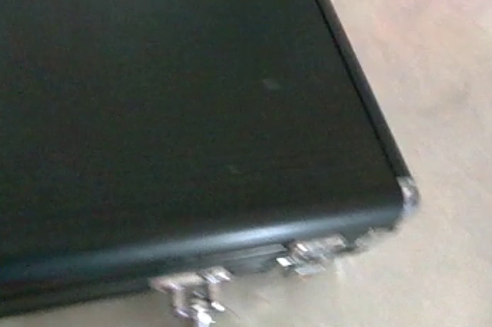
1. left shift needed to align gripper with the black case located at (x=78, y=93)?
1) No 2) Yes
2
2. Along the gripper's pointing direction, would the black case located at (x=78, y=93) lie beyond a 20 centimeters advance?
1) No 2) Yes
1
